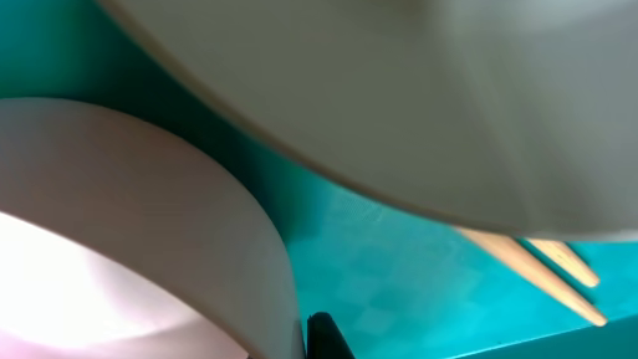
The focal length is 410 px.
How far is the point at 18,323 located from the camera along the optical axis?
10.7cm

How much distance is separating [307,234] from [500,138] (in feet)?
0.195

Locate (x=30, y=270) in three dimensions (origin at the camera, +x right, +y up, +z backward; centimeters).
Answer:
(-7.4, -2.3, -9.9)

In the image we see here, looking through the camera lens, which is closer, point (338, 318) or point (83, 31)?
point (83, 31)

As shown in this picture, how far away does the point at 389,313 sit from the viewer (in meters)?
0.126

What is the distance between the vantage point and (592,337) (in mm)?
133

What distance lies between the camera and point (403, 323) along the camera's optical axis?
0.130m

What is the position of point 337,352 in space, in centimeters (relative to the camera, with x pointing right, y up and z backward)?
(0.3, -3.1, -7.1)

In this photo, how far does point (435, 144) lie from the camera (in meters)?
0.054

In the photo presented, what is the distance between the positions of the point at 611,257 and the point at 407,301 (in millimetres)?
57

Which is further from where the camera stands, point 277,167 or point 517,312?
point 517,312

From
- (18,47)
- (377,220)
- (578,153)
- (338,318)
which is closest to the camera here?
(578,153)

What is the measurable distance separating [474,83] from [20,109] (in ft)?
0.248

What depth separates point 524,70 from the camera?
6.5 cm

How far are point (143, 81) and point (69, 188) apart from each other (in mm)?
36

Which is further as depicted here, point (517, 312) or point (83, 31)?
point (517, 312)

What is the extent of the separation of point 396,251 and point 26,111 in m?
0.089

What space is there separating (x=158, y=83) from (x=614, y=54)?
0.081 m

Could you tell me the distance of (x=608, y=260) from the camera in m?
0.114

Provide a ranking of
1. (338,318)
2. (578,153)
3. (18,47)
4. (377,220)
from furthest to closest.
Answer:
(338,318) > (377,220) > (18,47) > (578,153)

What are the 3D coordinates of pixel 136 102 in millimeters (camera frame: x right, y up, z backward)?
(-39, 17, -85)

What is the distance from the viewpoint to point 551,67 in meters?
0.064

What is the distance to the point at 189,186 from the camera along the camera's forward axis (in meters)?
0.070
